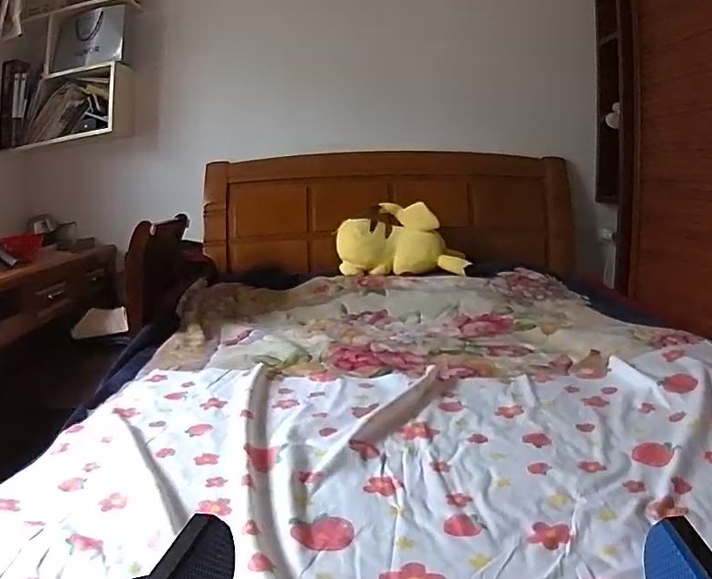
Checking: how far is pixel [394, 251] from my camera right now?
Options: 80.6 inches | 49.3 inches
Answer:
80.6 inches
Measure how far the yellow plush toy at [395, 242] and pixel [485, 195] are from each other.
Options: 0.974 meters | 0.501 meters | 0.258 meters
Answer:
0.501 meters
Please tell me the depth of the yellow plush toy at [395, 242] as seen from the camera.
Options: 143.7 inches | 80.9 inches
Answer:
80.9 inches
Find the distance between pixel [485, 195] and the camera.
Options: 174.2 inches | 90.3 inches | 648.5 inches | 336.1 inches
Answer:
90.3 inches
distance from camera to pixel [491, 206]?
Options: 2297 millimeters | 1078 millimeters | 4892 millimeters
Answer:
2297 millimeters
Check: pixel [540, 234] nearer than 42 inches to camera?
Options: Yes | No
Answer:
No
